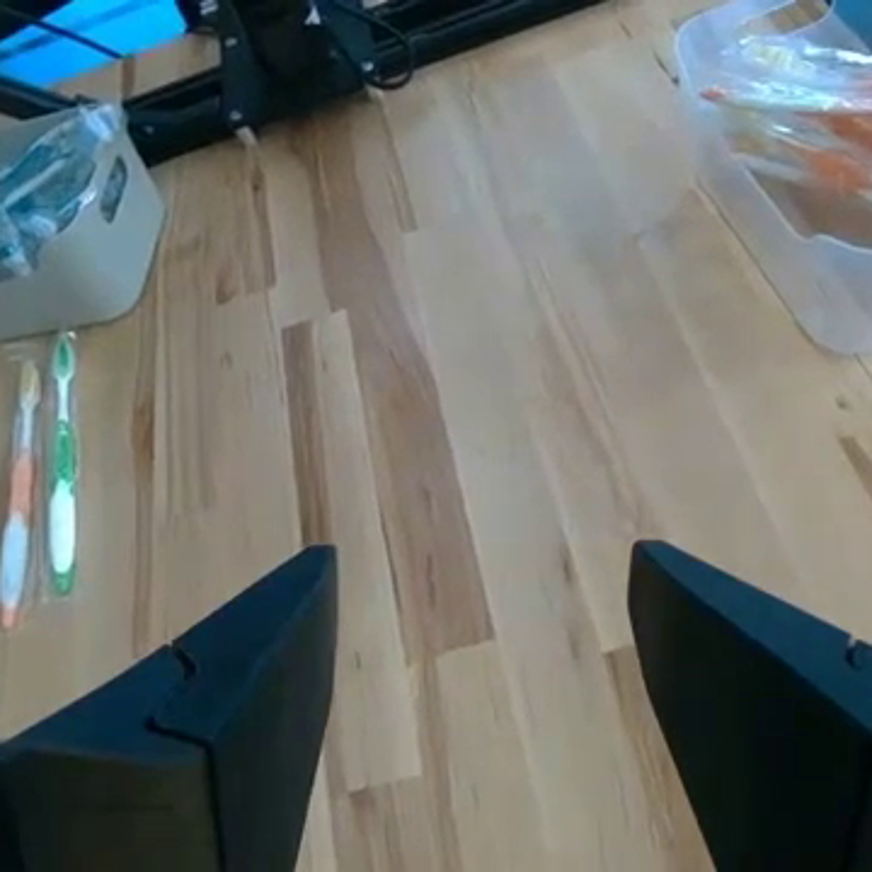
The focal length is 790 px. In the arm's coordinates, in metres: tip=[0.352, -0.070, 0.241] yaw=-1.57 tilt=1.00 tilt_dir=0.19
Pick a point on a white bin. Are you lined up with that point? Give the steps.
White bin: at (868, 294)
Going straight down, the gripper lands at: (632, 838)
Offset right in the picture ≈ 0.137 m
Offset up in the picture ≈ 0.205 m
Picture right, in the arm's axes = (cos(yaw), sin(yaw)) = (cos(-1.57), sin(-1.57)) = (0.001, -1.000)
Picture up, in the arm's axes = (-sin(yaw), cos(yaw)) = (1.000, 0.001)
Move = offset right × picture right + offset up × picture up = 0.137 × (0.001, -1.000) + 0.205 × (1.000, 0.001) = (0.205, -0.137) m
Target = tip + move = (0.352, -0.070) + (0.205, -0.137) = (0.557, -0.207) m
Distance to move = √(0.205² + (-0.137)²) = 0.247 m
Lined up (within 0.02 m)? 0.247 ≥ 0.02, so no
